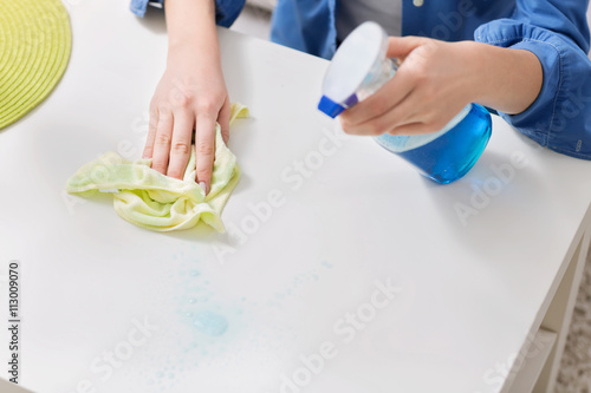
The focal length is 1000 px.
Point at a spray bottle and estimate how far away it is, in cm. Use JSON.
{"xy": [416, 149], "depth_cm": 113.0}
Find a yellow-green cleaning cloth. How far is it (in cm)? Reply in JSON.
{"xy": [161, 189], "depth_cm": 118.2}
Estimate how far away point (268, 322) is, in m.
1.09
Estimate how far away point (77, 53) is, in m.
1.35
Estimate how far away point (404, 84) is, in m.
1.02
